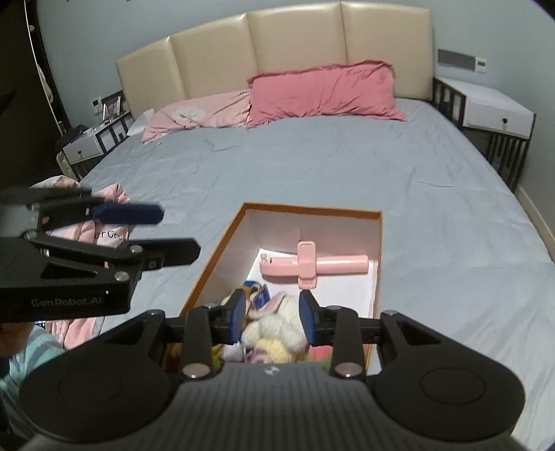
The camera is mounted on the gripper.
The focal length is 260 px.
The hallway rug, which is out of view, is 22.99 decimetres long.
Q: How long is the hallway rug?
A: The hallway rug is 22.99 decimetres long.
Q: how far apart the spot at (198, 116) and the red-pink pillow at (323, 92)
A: 60.7 cm
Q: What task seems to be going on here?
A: A gripper seems to be putting things into or taking them out of an open box on a bed.
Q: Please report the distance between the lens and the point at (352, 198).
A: 57.3 cm
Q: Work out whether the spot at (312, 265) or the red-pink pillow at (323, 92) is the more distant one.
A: the red-pink pillow
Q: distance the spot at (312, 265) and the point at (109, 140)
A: 157.5 cm
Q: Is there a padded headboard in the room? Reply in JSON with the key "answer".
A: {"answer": "yes"}
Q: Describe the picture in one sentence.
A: A black gripper reaches over a bed with a grey-blue sheet, where an open box holds soft toys and a pink item, with pillows, a padded headboard and bedside tables behind.
